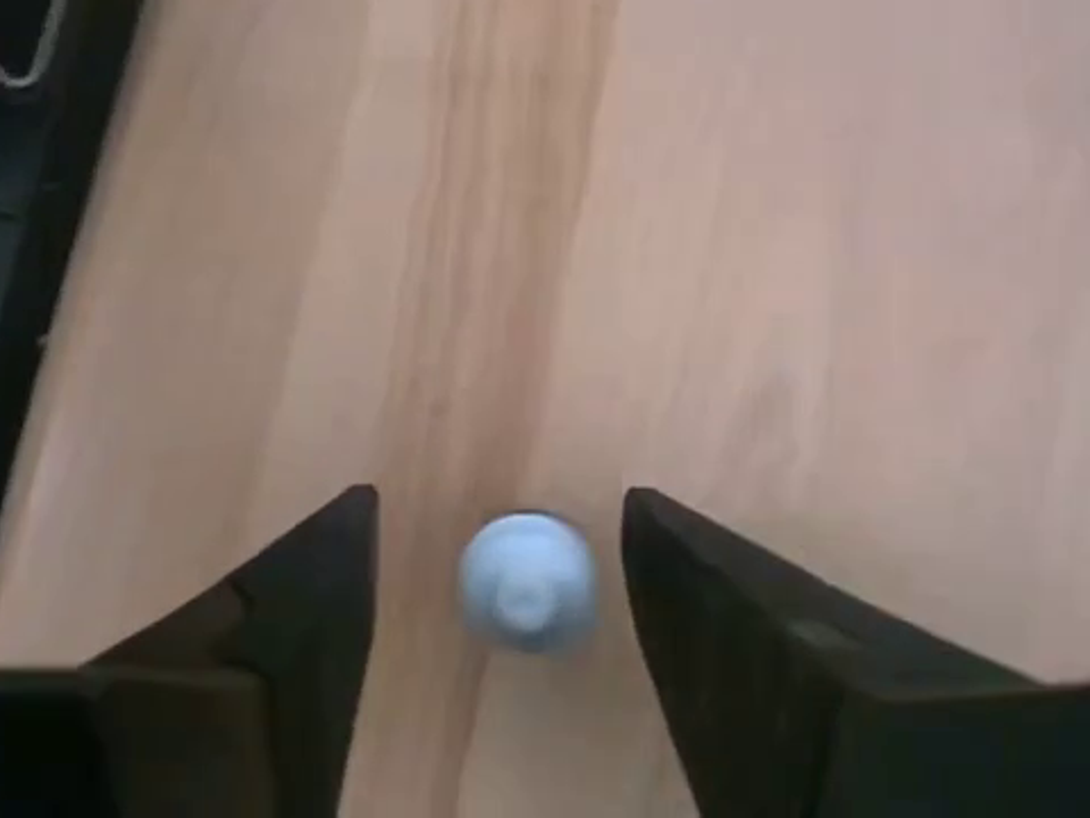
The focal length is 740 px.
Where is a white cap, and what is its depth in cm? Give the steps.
Position in the image: (525, 585)
Endpoints: (526, 514), (526, 653)
Size in the image = 653 - 514 = 139 px
True size ~ 1.8 cm
Distance from the camera = focal length * true size / size in the image = 740 * 1.8 / 139 = 9.6 cm
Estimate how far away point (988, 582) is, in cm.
11.0
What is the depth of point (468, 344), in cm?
12.4
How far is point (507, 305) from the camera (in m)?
0.12
